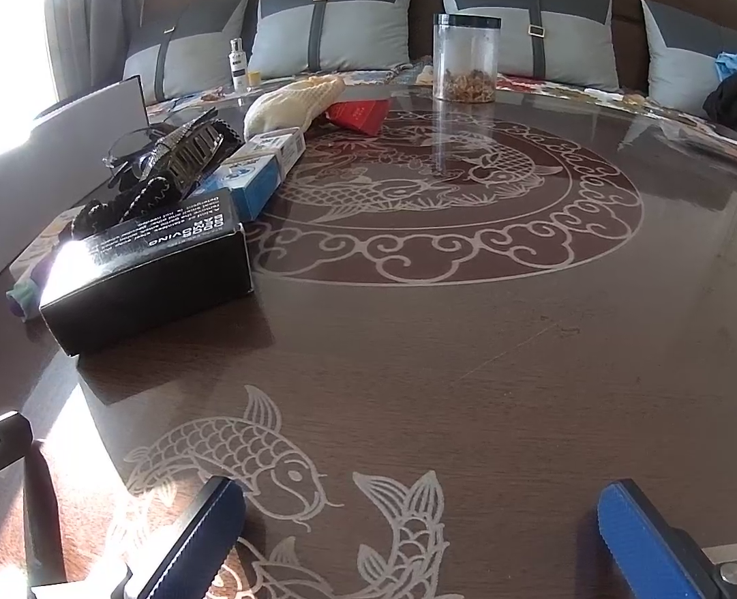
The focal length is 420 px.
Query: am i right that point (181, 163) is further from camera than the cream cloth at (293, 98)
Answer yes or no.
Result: no
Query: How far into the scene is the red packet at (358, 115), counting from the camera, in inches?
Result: 14.7 in
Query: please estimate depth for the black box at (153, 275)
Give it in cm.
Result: 16.7 cm
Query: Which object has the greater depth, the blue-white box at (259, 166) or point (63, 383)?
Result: the blue-white box at (259, 166)
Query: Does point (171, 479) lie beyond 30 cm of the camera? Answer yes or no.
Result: no
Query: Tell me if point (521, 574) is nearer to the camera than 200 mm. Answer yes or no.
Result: yes
